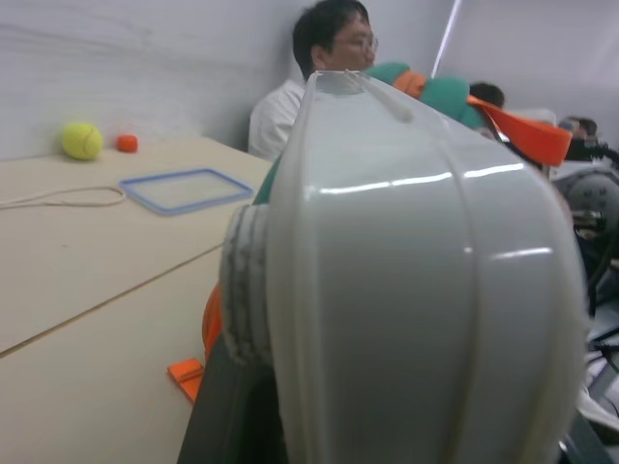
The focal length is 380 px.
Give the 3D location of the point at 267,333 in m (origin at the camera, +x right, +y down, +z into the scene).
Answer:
(-0.006, 0.014, 0.053)

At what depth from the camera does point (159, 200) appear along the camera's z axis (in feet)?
1.964

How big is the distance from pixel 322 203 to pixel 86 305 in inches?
15.31

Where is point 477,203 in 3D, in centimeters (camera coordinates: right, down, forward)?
(2.3, -0.4, 5.2)

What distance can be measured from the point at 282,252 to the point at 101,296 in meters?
0.394

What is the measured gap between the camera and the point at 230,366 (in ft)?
0.210

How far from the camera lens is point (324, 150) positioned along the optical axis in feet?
0.208

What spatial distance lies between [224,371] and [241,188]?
0.686 meters

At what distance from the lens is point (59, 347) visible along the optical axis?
31.7cm

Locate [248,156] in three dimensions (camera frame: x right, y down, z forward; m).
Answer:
(-0.151, -0.191, 0.939)

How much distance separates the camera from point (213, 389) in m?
0.062

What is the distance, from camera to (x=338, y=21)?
104.5 centimetres

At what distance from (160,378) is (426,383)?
1.027 feet

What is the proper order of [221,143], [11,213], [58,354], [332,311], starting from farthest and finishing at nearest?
[221,143], [11,213], [58,354], [332,311]

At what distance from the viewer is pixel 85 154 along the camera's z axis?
0.683 metres

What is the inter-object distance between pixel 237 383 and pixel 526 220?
0.163 ft

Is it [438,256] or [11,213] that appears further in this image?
[11,213]

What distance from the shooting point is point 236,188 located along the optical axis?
72.5 cm

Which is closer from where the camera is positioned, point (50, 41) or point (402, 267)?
point (402, 267)

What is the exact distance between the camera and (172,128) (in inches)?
35.53

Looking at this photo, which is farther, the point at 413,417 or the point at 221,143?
the point at 221,143

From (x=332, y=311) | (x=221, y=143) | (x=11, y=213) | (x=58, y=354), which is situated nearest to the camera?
(x=332, y=311)

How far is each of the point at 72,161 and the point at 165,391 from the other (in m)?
0.533
